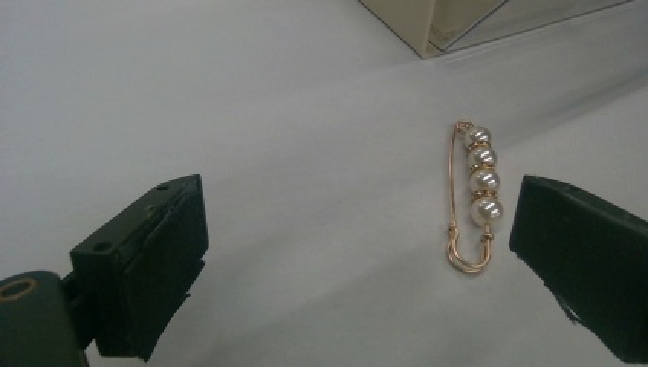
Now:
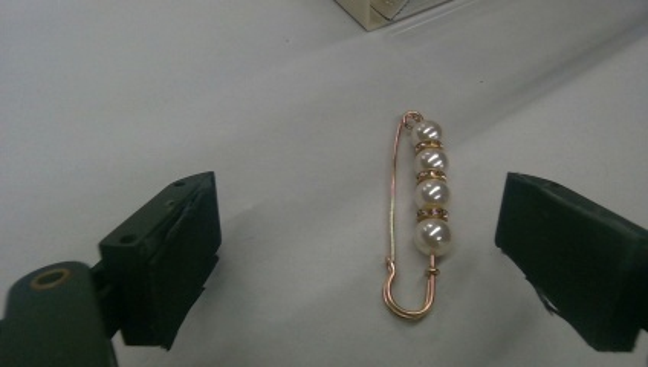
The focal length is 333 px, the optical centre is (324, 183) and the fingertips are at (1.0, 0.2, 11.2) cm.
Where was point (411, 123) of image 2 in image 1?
[463, 129]
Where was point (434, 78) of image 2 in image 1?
[479, 98]
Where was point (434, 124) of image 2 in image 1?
[485, 130]
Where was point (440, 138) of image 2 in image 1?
[490, 140]
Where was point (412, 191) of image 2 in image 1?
[467, 179]
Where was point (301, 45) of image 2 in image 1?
[361, 65]
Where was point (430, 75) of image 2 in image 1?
[476, 96]
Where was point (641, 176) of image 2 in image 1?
out of view
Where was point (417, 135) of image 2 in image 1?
[470, 137]
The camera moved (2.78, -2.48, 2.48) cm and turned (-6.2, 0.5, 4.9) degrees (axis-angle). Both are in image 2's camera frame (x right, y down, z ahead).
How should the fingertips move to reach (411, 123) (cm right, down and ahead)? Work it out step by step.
In image 1: (463, 129)
Lens distortion: small
With the camera's turn undone = (463, 129) rotated by (6.2, -0.5, -4.9) degrees = (456, 80)
Parallax in x = 456 - 411 = 45 px
Pixels from centre = 456 - 324 = 132 px
Depth = (focal length * move right - pixels from centre * move ahead) / parallax = (333 * 2.78 - 132 * 2.48) / 45 = (925.74 - 327.36) / 45 = 598.38 / 45 = 13.3 cm
Right of the camera = (x - centre x) * depth / focal length = (411 - 324) * 13.3 / 333 = 3.5 cm
Down from the camera = (y - centre y) * depth / focal length = (123 - 183) * 13.3 / 333 = -2.4 cm
From the fingertips = (right, down, depth) - fingertips = (3.5, -2.4, 13.3) - (1.0, 0.2, 11.2) = (2.5, -2.6, 2.1) cm
Between the fingers? no
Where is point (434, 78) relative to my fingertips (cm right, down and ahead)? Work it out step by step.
In image 1: (479, 98)
Lens distortion: small
With the camera's turn undone = (479, 98) rotated by (6.2, -0.5, -4.9) degrees = (471, 45)
Parallax in x = 471 - 434 = 37 px
Pixels from centre = 471 - 324 = 147 px
Depth = (focal length * move right - pixels from centre * move ahead) / parallax = (333 * 2.78 - 147 * 2.48) / 37 = (925.74 - 364.56) / 37 = 561.18 / 37 = 15.2 cm
Right of the camera = (x - centre x) * depth / focal length = (434 - 324) * 15.2 / 333 = 5.0 cm
Down from the camera = (y - centre y) * depth / focal length = (78 - 183) * 15.2 / 333 = -4.8 cm
From the fingertips = (right, down, depth) - fingertips = (5.0, -4.8, 15.2) - (1.0, 0.2, 11.2) = (4.0, -5.0, 4.0) cm
Between the fingers? no
